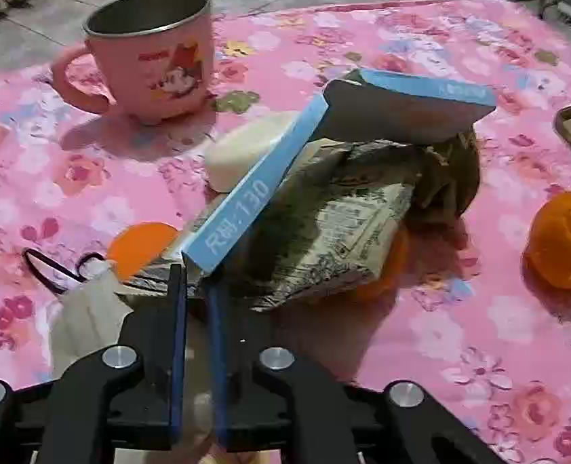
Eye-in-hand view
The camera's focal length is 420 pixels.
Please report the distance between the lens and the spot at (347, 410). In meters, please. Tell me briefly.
The spot at (347, 410) has a depth from the camera of 0.071 meters.
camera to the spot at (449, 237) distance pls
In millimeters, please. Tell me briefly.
The spot at (449, 237) lies at roughly 202 millimeters from the camera.
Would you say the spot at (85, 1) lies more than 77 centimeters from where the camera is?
Yep.
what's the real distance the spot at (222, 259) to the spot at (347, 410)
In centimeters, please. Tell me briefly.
The spot at (222, 259) and the spot at (347, 410) sit about 5.6 centimeters from each other.
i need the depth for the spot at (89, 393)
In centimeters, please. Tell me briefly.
Measured from the camera, the spot at (89, 393) is 6.7 centimeters away.
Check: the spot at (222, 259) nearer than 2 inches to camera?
Nope.
